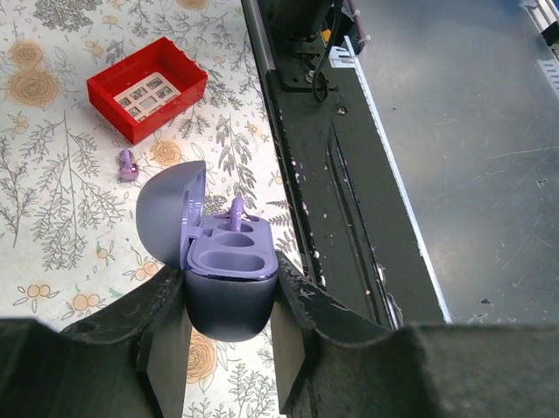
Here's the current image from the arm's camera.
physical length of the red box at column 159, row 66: 10 cm
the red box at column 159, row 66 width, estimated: 7 cm
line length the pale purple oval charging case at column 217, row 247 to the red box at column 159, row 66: 34 cm
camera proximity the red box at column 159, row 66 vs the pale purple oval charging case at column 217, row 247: the pale purple oval charging case
